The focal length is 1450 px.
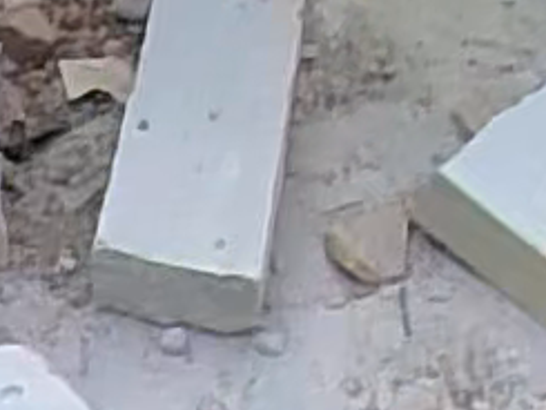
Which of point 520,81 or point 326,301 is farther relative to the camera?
point 520,81

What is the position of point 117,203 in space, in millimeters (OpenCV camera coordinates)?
(-118, -1, 1093)

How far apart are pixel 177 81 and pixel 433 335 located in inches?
10.99

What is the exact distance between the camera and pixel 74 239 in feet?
3.80

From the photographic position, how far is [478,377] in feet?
3.59

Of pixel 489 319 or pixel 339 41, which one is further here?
pixel 339 41

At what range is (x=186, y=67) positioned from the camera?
1.14 metres

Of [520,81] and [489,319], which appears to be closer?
[489,319]

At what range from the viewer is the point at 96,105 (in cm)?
122.3

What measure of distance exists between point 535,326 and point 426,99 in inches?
9.83

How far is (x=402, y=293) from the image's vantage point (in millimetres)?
1145

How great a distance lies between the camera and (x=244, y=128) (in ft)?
3.67

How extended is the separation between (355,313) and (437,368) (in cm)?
7.9

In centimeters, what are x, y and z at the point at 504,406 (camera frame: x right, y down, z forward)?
(17.1, 14.9, 108.5)

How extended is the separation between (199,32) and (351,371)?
0.970 feet

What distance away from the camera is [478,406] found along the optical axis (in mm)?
1083

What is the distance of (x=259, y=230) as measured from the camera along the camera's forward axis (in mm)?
1105

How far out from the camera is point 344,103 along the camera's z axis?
125.6 centimetres

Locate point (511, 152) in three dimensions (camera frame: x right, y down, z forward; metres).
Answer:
(0.185, -0.041, 1.133)

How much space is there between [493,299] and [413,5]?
31.5 cm

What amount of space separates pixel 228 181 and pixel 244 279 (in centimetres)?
9.2
